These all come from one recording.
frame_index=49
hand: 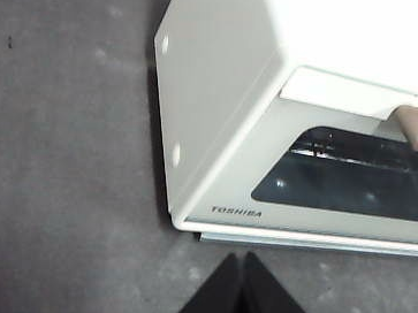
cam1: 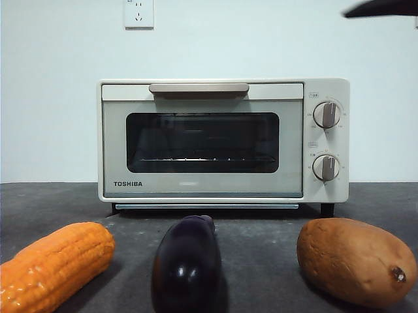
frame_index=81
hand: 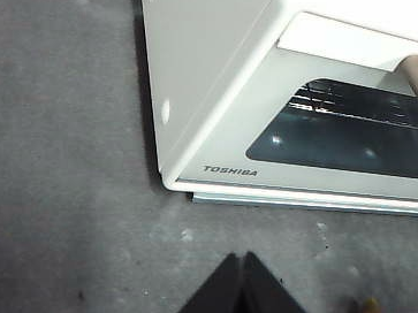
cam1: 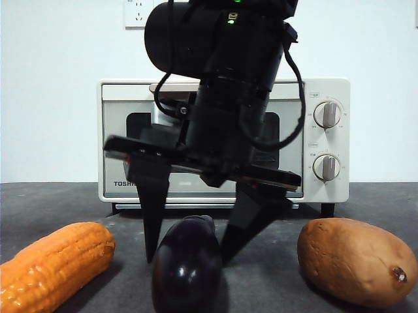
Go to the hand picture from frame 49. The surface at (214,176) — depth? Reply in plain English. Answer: The photo places the surface at (214,176) at a depth of 13.3 inches.
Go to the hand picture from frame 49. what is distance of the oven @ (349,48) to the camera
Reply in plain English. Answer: The estimated depth of the oven @ (349,48) from the camera is 10.8 inches.
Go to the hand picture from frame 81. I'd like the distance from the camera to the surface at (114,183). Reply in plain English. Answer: The surface at (114,183) lies at roughly 15.1 inches from the camera.
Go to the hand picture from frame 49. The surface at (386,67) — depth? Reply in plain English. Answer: Relative to the camera, the surface at (386,67) sits at a depth of 11.0 inches.
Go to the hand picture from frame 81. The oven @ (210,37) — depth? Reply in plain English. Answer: From the lens, the oven @ (210,37) is about 11.9 inches away.
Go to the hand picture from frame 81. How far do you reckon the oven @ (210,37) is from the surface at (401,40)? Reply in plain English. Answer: The distance from the oven @ (210,37) to the surface at (401,40) is 4.2 inches.
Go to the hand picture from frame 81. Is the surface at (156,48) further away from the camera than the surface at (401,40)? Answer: Yes.
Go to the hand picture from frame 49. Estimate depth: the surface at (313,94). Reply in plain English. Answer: The z-distance from the camera to the surface at (313,94) is 11.0 inches.
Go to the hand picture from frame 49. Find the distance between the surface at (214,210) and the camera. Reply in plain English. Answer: The camera's distance to the surface at (214,210) comes out to 14.7 inches.
